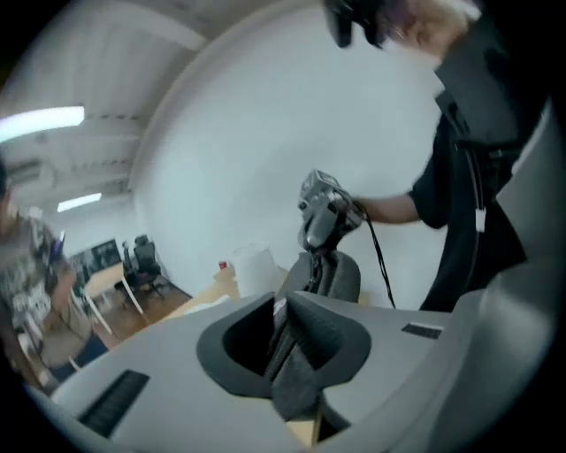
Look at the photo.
* **the surface at x=271, y=172/the surface at x=393, y=240 closer to camera:** surface at x=393, y=240
* **the surface at x=256, y=211 observed depth (mm):** 743
* **the surface at x=346, y=111 range from camera (mm):** 442
* **camera range to the surface at x=191, y=190 (mm):** 990
* **the surface at x=296, y=332/the surface at x=166, y=281 closer to camera:** surface at x=296, y=332
* **true distance the surface at x=256, y=211 to the surface at x=191, y=190 (mm):** 691
* **direct distance the surface at x=346, y=111–the surface at x=296, y=332 (mm):** 726
